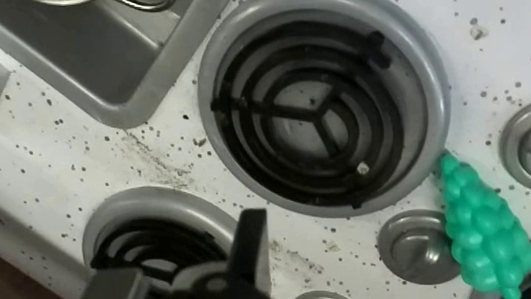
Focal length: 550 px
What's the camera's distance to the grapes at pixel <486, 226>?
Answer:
27.1 cm
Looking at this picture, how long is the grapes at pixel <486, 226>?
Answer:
8.4 cm
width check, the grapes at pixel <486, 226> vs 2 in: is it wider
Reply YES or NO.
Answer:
NO
